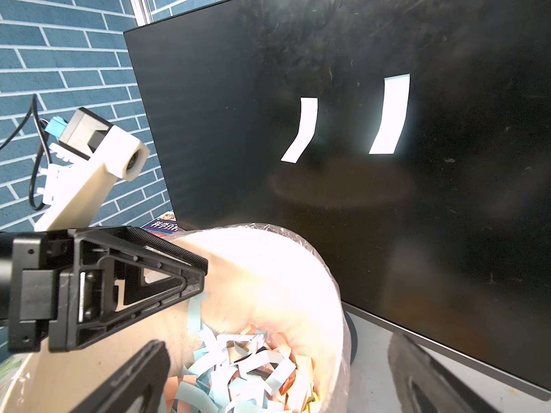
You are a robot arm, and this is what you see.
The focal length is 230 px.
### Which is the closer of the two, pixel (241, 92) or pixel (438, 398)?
The nearer one is pixel (438, 398).

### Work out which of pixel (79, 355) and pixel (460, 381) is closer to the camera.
Pixel (460, 381) is closer to the camera.

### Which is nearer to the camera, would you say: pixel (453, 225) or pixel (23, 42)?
Pixel (453, 225), I think.

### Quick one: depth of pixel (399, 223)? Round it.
Around 10 inches.

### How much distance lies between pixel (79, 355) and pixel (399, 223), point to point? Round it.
Roughly 14 inches.

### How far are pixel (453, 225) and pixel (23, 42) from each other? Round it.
Looks like 33 inches.

